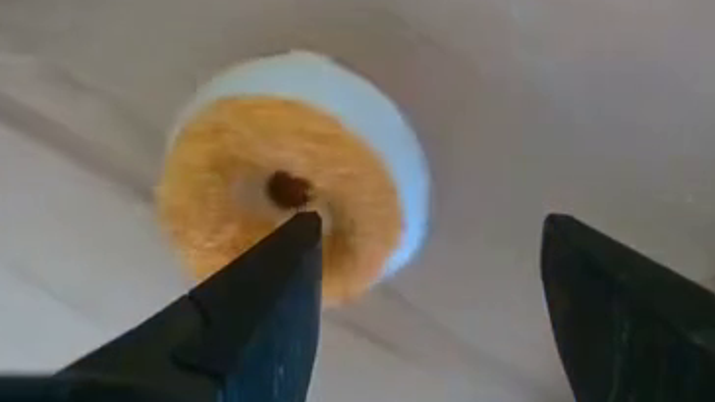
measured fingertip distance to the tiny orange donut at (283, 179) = 3 centimeters.
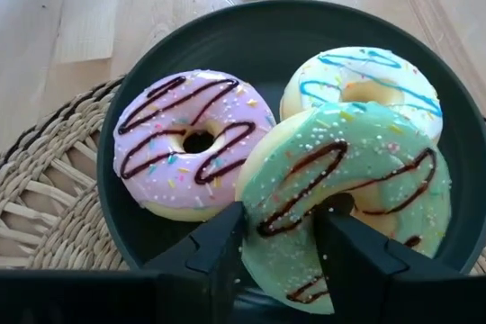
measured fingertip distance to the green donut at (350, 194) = 3 centimeters.
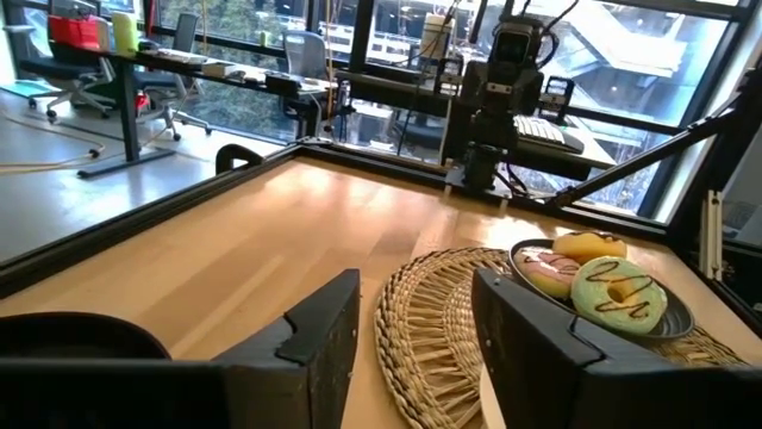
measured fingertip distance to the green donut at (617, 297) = 37 centimeters.
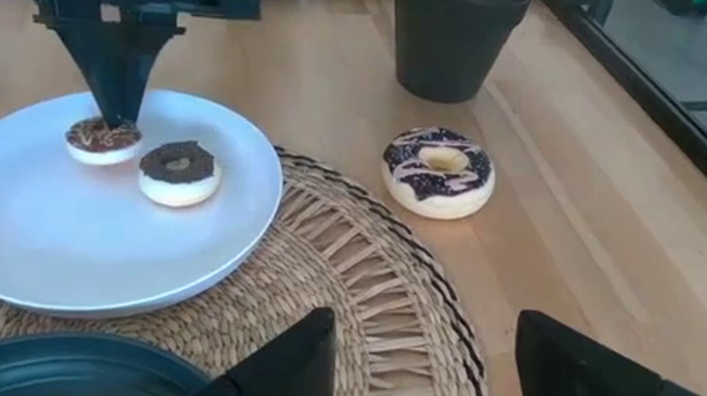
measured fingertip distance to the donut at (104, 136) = 31 centimeters.
